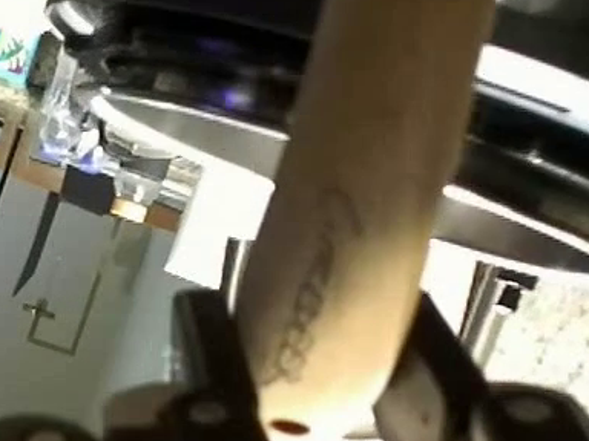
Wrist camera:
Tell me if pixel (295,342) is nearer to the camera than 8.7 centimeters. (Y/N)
N
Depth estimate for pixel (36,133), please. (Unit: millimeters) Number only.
2727
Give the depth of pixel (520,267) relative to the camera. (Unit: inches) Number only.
17.9
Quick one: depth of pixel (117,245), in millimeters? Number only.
5124
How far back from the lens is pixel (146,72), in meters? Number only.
0.324
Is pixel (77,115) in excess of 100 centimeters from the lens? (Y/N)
Y
